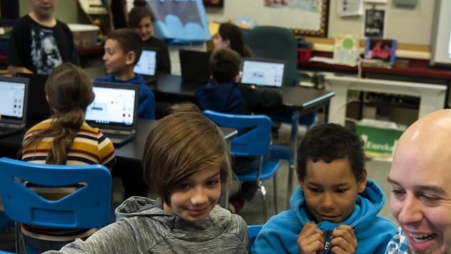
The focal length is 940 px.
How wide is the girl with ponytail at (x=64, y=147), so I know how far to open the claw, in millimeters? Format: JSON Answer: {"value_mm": 296}
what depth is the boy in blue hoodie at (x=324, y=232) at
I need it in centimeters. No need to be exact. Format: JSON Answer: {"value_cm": 229}
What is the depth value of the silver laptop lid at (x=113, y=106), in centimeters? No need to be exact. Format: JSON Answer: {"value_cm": 365}
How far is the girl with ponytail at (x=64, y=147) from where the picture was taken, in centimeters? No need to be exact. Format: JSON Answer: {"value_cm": 299}
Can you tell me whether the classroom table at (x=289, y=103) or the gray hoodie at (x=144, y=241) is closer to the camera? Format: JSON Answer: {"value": "gray hoodie"}
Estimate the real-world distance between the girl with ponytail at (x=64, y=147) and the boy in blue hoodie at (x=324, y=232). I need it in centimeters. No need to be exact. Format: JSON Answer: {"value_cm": 111}
